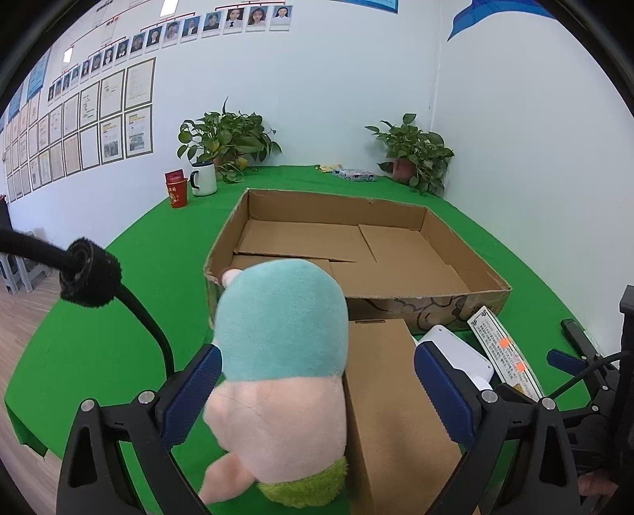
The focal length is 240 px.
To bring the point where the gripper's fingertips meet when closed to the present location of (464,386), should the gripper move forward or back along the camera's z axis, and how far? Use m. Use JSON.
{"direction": "back", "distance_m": 0.061}

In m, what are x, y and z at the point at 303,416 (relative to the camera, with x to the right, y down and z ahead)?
(-0.007, 0.086, 0.131)

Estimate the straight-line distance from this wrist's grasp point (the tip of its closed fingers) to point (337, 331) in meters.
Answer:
0.046

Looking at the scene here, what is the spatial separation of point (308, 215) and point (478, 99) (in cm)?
98.8

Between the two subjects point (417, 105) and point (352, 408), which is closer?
point (352, 408)

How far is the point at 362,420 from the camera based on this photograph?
0.533 ft

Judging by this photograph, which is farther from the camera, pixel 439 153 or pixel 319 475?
pixel 439 153

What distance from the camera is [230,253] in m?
0.401

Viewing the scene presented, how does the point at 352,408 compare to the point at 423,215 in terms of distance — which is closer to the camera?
the point at 352,408

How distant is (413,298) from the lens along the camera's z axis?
275 mm

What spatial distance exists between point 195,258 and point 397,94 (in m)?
1.355

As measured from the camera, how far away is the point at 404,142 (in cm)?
102.4

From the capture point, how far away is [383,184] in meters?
1.085

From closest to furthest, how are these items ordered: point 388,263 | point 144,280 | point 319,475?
point 319,475, point 144,280, point 388,263

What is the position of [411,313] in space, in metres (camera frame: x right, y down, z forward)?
(0.120, 0.047, 0.289)

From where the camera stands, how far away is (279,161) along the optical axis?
4.096 ft

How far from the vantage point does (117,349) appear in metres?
0.236

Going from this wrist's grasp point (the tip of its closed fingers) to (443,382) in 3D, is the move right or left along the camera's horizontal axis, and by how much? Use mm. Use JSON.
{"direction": "right", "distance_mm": 50}

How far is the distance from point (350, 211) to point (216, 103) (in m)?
1.093

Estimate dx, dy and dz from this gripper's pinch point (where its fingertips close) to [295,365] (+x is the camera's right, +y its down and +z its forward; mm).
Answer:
(-13, 23, 18)

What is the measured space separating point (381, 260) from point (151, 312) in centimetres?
41.5

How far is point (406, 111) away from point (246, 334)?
1.482m

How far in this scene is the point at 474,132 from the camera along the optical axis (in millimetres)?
775

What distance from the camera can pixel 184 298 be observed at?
33.6 cm

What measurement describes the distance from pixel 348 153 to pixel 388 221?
0.861 metres

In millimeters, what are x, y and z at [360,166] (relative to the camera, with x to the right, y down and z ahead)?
(258, -633, 1302)

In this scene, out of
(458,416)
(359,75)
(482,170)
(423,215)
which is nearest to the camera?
(458,416)
